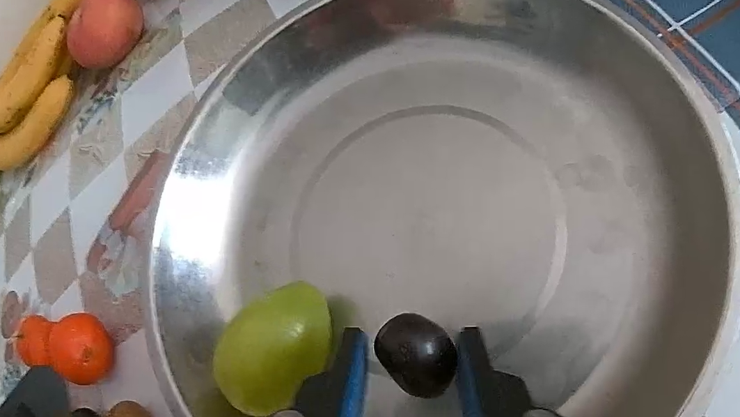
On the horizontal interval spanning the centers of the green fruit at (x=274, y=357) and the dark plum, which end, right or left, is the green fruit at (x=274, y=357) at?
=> Left.
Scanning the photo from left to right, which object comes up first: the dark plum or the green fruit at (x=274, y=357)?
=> The green fruit.
